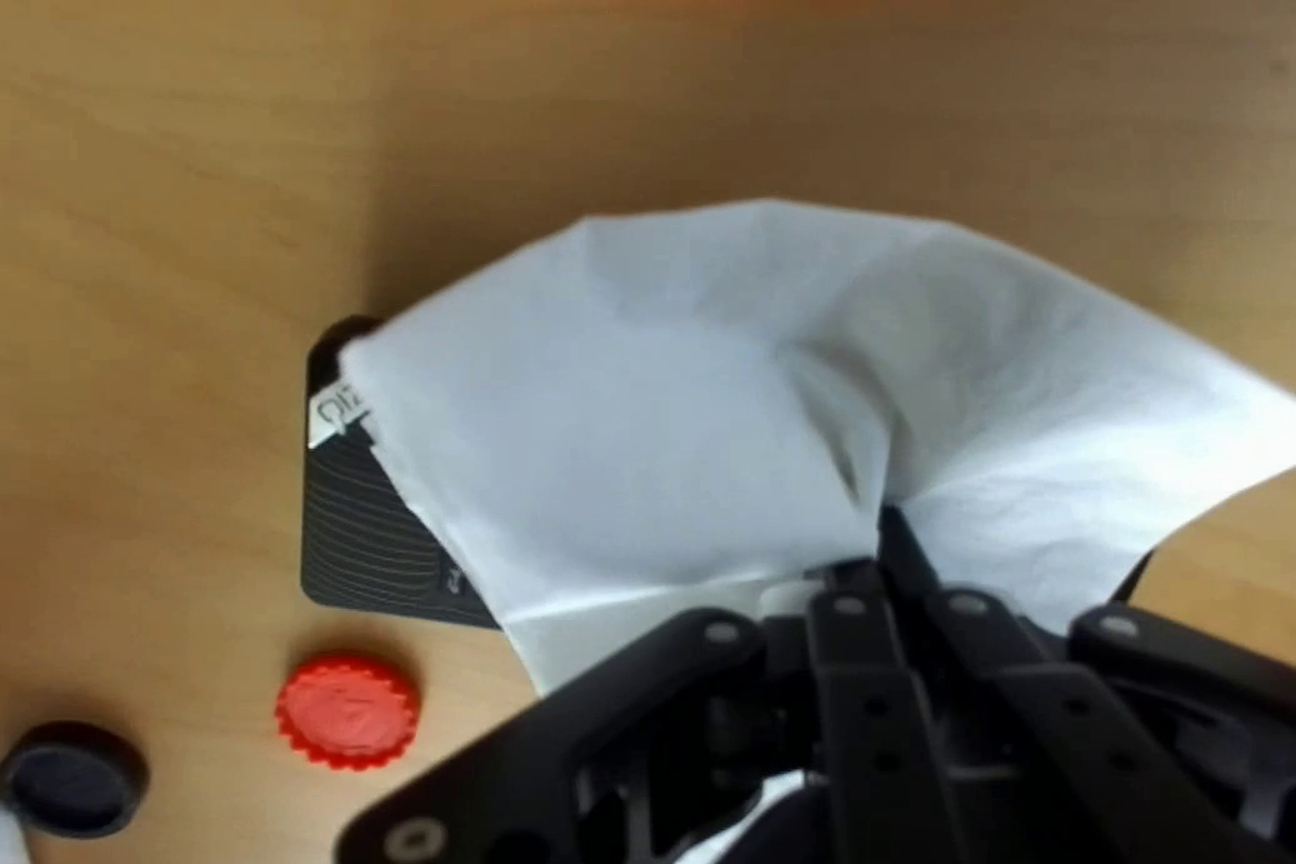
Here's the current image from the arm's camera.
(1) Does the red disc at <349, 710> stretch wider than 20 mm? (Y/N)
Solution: Y
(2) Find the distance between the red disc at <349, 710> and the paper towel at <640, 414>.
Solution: Around 112 mm.
